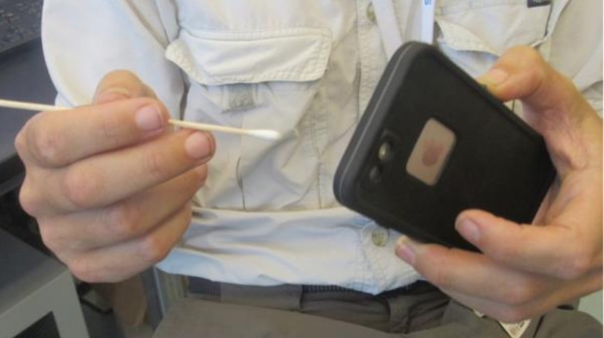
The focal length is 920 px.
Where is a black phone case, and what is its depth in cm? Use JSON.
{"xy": [473, 157], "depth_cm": 66.9}
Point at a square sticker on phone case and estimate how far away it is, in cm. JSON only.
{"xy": [431, 152], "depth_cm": 64.7}
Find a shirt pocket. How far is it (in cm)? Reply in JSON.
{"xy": [256, 103], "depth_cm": 80.0}
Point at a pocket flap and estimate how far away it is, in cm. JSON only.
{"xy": [252, 55], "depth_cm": 78.2}
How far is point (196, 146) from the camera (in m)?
0.64
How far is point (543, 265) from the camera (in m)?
0.63
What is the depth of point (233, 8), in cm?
77.4
